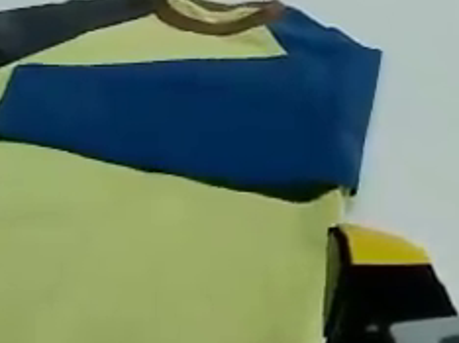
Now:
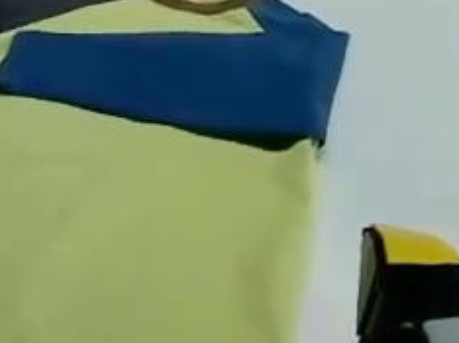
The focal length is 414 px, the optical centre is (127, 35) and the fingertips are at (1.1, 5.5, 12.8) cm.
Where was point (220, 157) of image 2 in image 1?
[238, 212]
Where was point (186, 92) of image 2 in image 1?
[200, 134]
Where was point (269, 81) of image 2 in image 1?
[293, 115]
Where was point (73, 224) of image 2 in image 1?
[76, 293]
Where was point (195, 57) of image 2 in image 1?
[209, 90]
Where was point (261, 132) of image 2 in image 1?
[284, 180]
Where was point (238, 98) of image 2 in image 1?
[258, 140]
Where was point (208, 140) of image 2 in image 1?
[225, 191]
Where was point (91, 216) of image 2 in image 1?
[95, 284]
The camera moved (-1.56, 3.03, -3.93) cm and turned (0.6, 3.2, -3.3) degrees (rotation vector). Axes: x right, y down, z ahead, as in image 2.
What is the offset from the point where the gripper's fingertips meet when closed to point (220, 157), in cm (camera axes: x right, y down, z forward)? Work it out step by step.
In image 1: (238, 212)
Lens distortion: too large to triangulate
Depth by eye ~ 27.6 cm
Right of the camera ~ 6.5 cm
Down from the camera ~ 8.6 cm
From the fingertips = (right, down, depth) - fingertips = (6.5, 8.6, 27.6) - (1.1, 5.5, 12.8) = (5.4, 3.1, 14.8) cm
If I closed now, would that point be between the fingertips? no
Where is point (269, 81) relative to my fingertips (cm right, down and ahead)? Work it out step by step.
In image 1: (293, 115)
Lens distortion: too large to triangulate
Depth by eye ~ 32.4 cm
Right of the camera ~ 11.7 cm
Down from the camera ~ 3.7 cm
From the fingertips = (right, down, depth) - fingertips = (11.7, 3.7, 32.4) - (1.1, 5.5, 12.8) = (10.6, -1.8, 19.6) cm
If I closed now, would that point be between the fingertips? no
